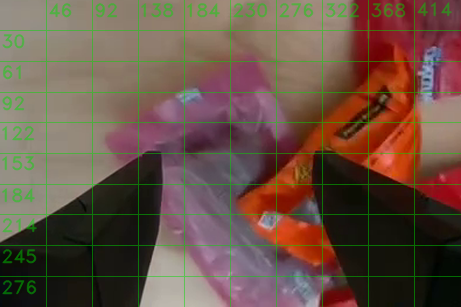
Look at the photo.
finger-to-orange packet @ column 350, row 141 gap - 4.2cm.
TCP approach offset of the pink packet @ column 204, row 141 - 2.4cm.
